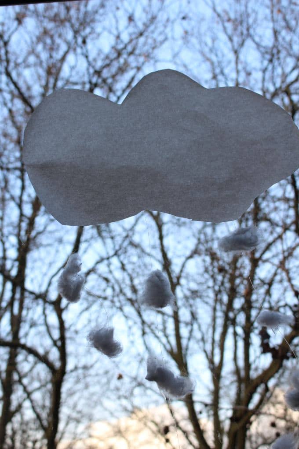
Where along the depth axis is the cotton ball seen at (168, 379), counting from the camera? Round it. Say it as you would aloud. Fifty-eight centimetres.
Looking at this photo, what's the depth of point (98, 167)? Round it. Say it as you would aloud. Fifty-nine centimetres.
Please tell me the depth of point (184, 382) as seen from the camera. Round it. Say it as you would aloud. Fifty-nine centimetres.
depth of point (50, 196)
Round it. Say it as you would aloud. Sixty centimetres.
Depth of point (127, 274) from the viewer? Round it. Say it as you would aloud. Seventy-four centimetres.
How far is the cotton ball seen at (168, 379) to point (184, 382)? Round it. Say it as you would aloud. Two centimetres.
